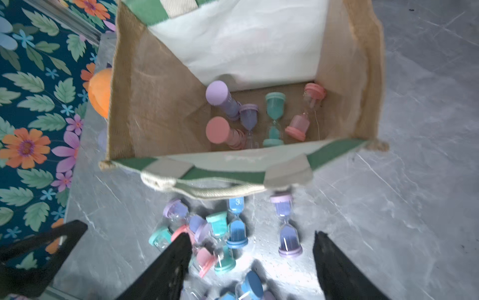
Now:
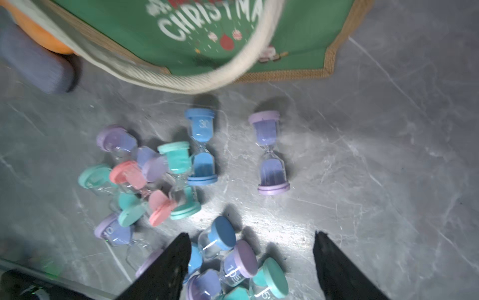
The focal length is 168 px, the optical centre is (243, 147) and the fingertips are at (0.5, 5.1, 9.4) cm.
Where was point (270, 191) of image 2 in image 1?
[288, 255]
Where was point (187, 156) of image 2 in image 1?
[225, 223]
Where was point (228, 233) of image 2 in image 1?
[257, 285]
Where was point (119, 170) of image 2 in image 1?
[178, 234]
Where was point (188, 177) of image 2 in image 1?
[227, 241]
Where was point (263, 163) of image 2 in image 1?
[282, 231]
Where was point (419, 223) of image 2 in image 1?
[407, 283]
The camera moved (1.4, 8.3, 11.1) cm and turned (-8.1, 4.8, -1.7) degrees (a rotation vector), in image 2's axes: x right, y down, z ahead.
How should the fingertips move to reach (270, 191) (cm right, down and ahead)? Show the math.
In image 1: (288, 255)
Lens distortion: small, but non-square pixels can throw off triangulation
Estimated depth ≈ 22.2 cm
Right of the camera ≈ 3.6 cm
Down from the camera ≈ 5.5 cm
From the fingertips = (right, down, depth) − fingertips = (3.6, 5.5, 22.2) − (0.5, 5.1, 9.4) = (3.1, 0.4, 12.8) cm
Between the fingers? no
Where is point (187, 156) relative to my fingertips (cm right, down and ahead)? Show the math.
In image 1: (225, 223)
Lens distortion: small, but non-square pixels can throw off triangulation
Estimated depth ≈ 25.4 cm
Right of the camera = (x − centre x) × depth ÷ focal length = (187 − 243) × 25.4 ÷ 168 = -8.5 cm
Down from the camera = (y − centre y) × depth ÷ focal length = (156 − 147) × 25.4 ÷ 168 = 1.4 cm
From the fingertips = (right, down, depth) − fingertips = (-8.5, 1.4, 25.4) − (0.5, 5.1, 9.4) = (-9.0, -3.7, 16.0) cm
Between the fingers? no
